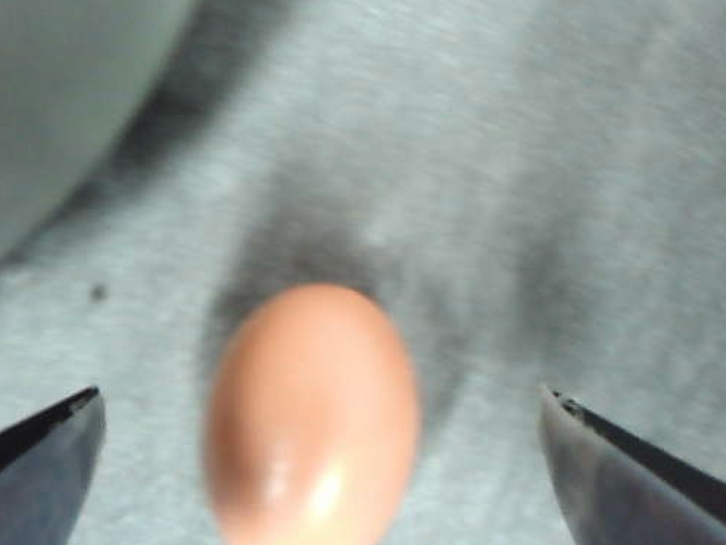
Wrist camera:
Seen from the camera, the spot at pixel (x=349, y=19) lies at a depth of 16 cm.
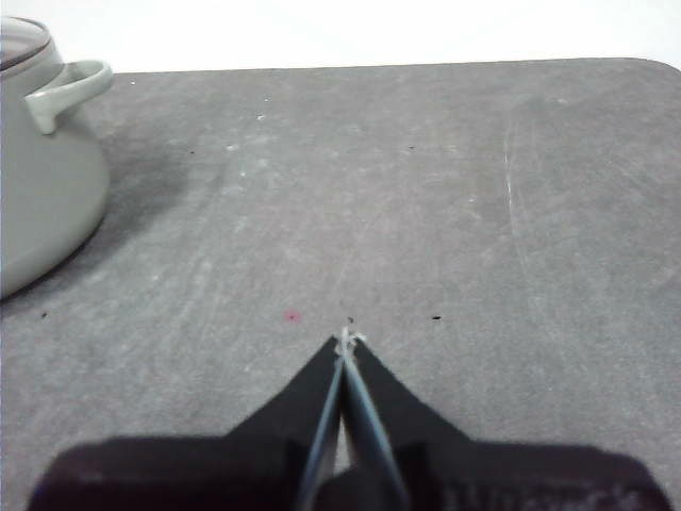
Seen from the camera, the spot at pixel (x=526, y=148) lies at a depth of 47 cm.
